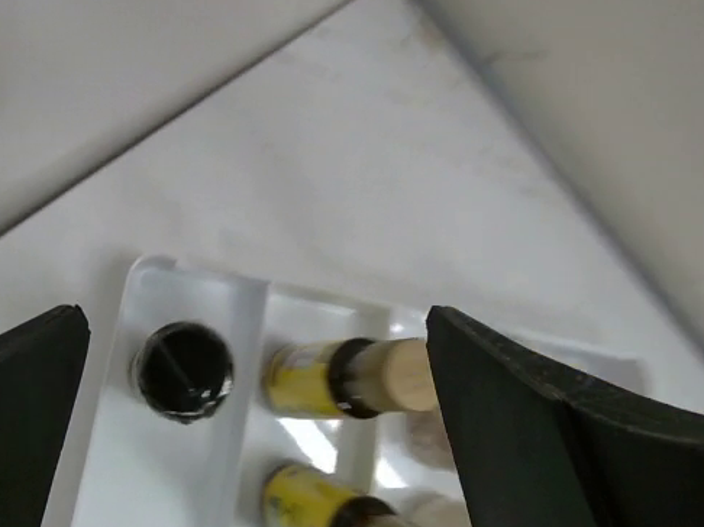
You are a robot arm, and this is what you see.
Prompt: Determine whether the small dark jar is wider than 3.3 inches.
Response: no

Prompt: Estimate the distance from the camera to the small dark jar. Roughly is fine. Use a full sentence.
Response: The camera is separated from the small dark jar by 10 inches.

